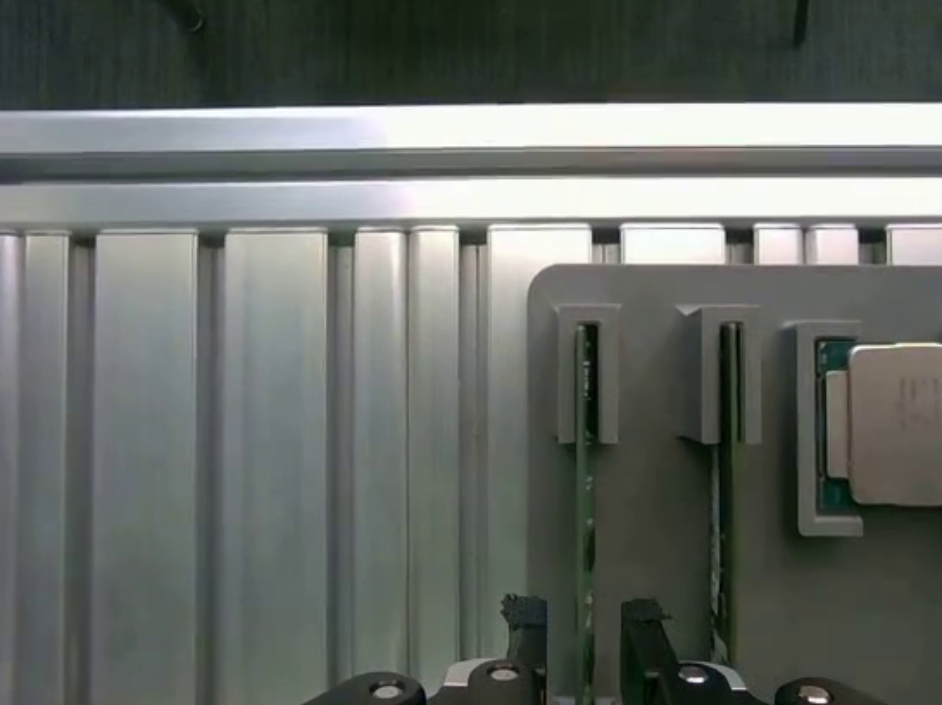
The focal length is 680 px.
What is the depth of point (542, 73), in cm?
105.5
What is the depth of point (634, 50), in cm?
105.8
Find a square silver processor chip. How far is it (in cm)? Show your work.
Location: (918, 397)
Endpoints: (920, 343), (920, 505)
Size in the image = 505 - 343 = 162 px
True size ≈ 4.3 cm
Distance from the camera = focal length × true size / size in the image = 680 × 4.3 / 162 = 18.0 cm
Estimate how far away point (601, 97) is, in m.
1.054
